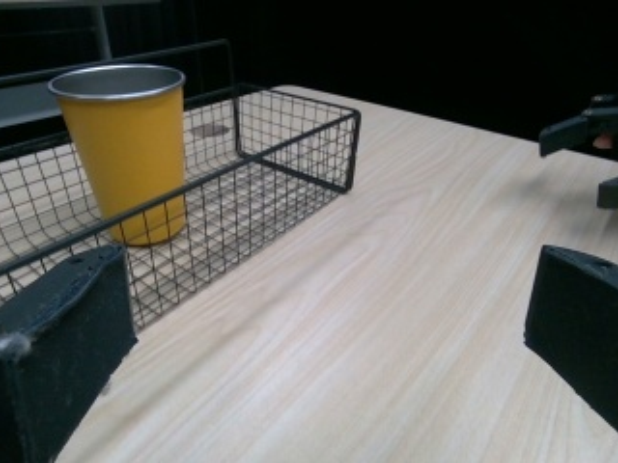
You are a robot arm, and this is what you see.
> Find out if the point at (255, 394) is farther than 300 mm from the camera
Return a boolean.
False
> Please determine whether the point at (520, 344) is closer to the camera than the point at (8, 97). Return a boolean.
True
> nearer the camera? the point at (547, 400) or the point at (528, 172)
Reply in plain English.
I'd say the point at (547, 400).
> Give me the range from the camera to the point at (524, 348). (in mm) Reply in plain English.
Maybe 247 mm.
